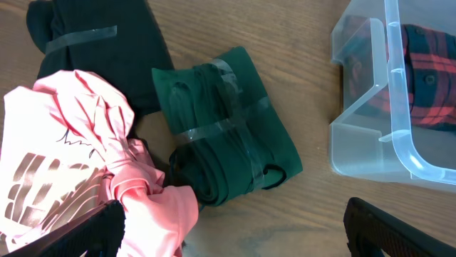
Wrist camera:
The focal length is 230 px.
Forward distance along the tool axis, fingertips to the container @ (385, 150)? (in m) 0.098 metres
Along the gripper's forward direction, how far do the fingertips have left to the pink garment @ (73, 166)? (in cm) 11.2 centimetres
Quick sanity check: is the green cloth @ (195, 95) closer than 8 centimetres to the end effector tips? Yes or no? no
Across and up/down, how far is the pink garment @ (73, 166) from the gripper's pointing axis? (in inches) 5.9 inches left, 2.3 inches down
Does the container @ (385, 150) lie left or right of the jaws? right
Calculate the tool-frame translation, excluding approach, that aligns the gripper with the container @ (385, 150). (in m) 0.135 metres right, 0.031 metres down
